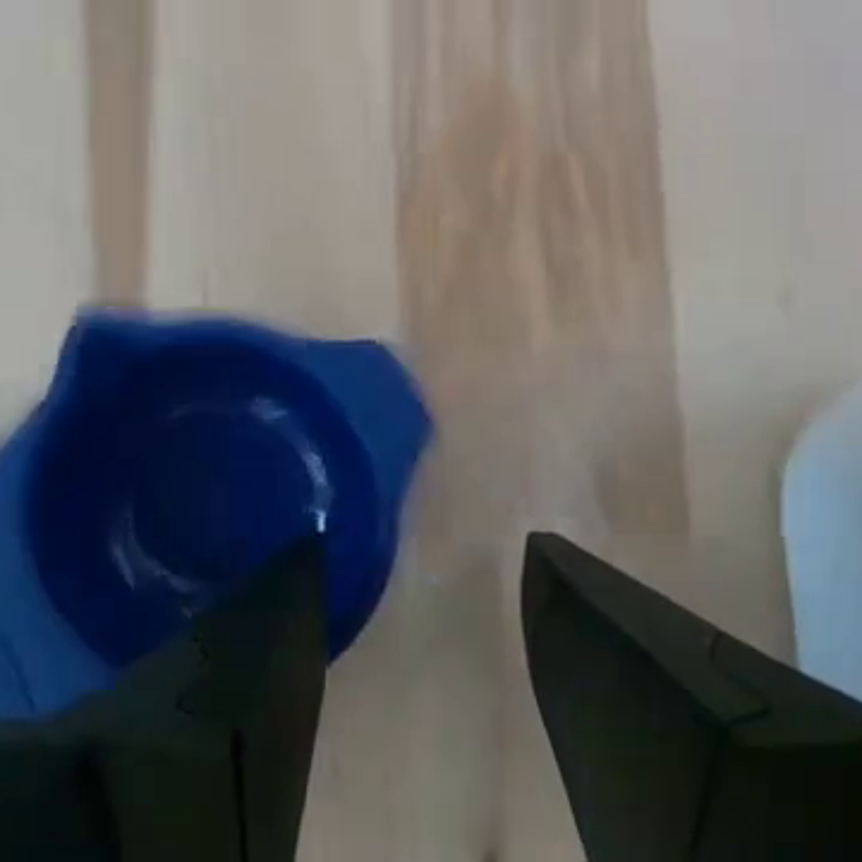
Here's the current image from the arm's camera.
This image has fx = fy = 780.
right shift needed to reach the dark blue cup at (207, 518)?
no
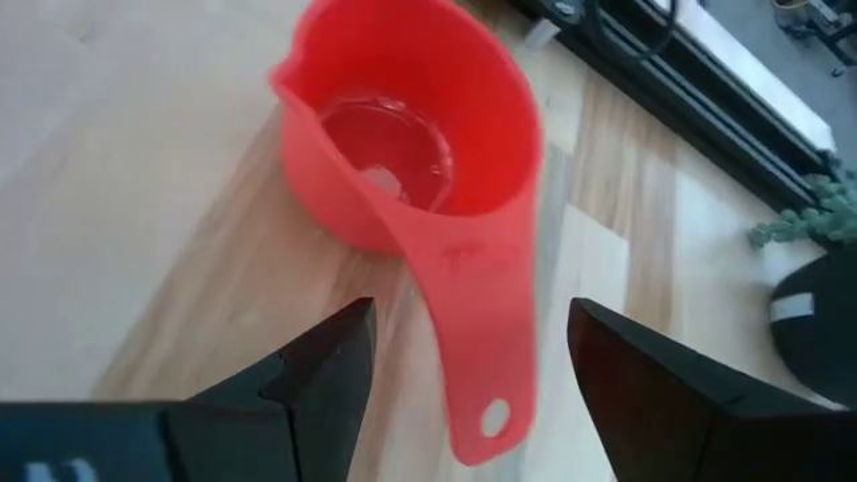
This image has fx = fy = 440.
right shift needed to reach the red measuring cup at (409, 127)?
no
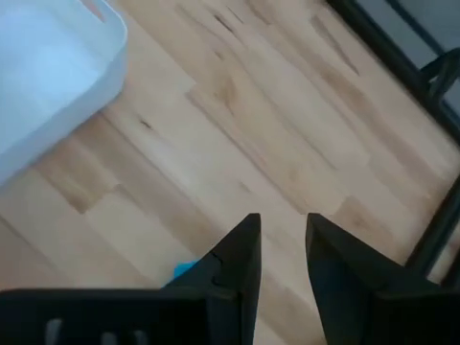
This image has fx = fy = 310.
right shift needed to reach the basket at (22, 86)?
no
